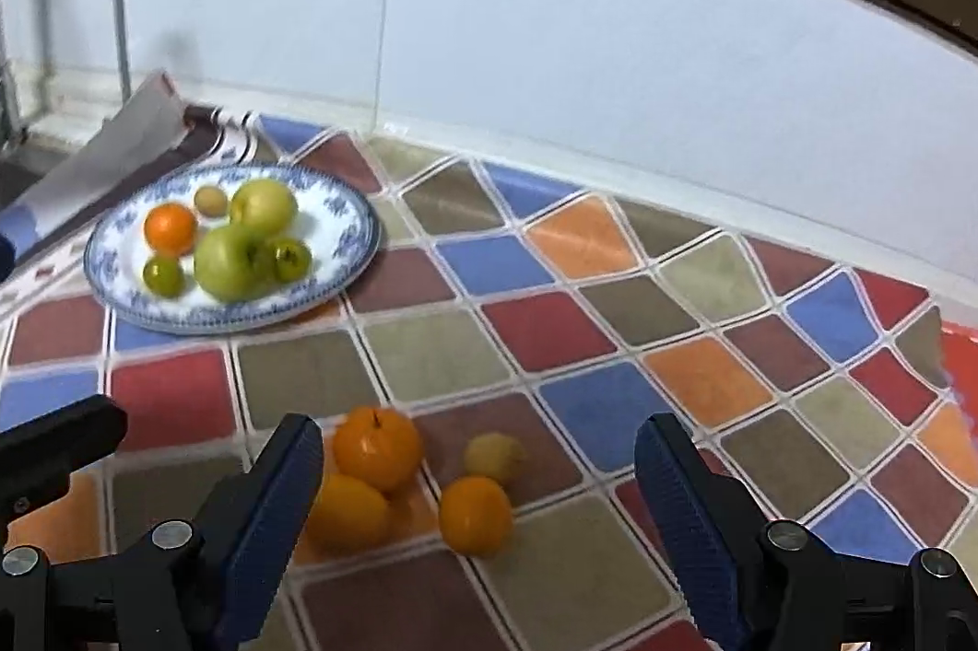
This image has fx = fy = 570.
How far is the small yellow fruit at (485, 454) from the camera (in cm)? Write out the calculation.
Actual span ≈ 2.6 cm
Opposite edges: (464, 449), (519, 463)
Apparent span = √((519 − 464)² + (463 − 449)²) = 57 px
Depth = focal length × actual span ÷ apparent span = 570 × 2.6 ÷ 57 = 26.0 cm
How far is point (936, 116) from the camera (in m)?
0.34
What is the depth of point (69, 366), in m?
0.27
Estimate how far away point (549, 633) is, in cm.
19.6
